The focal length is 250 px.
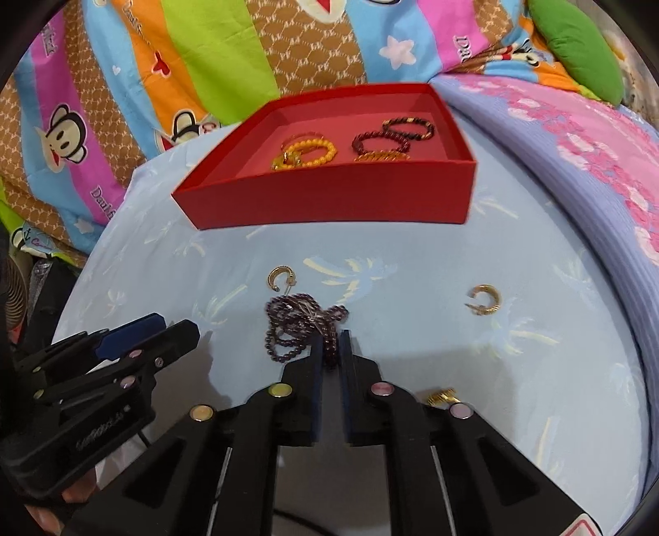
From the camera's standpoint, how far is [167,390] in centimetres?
13.4

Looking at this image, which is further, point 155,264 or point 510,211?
point 155,264

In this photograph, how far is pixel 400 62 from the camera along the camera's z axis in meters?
0.28

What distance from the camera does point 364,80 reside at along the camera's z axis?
30.4 cm

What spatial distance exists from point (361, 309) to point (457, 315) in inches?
2.10

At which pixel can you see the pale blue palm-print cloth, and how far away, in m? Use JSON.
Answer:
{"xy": [412, 351], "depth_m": 0.120}

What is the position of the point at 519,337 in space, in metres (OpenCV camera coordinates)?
(0.101, 0.032, 0.106)

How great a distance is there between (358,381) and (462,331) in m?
0.07

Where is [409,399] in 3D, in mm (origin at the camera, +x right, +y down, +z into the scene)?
(25, 39, 72)

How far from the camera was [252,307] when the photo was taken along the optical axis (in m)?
0.16

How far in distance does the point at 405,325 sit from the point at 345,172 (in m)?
0.10

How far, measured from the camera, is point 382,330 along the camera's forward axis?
0.13 meters

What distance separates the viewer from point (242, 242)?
19.8cm

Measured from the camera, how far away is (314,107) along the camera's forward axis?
0.31 metres

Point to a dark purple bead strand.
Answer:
[297, 325]

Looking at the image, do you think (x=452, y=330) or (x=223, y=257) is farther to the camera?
(x=223, y=257)

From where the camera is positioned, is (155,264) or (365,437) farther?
(155,264)

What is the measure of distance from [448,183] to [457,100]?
231mm

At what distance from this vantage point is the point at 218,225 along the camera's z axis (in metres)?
0.21
